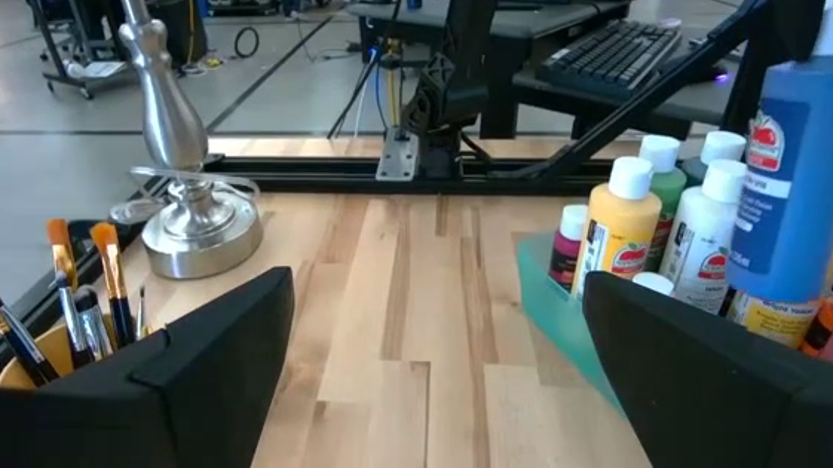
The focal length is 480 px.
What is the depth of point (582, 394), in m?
0.37
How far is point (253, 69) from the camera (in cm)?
408.2
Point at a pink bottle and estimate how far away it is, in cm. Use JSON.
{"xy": [567, 235], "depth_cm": 41.3}
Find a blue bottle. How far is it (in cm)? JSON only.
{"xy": [809, 127], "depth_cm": 25.1}
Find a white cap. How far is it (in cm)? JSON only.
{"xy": [631, 176], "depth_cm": 33.9}
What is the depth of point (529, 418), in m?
0.35
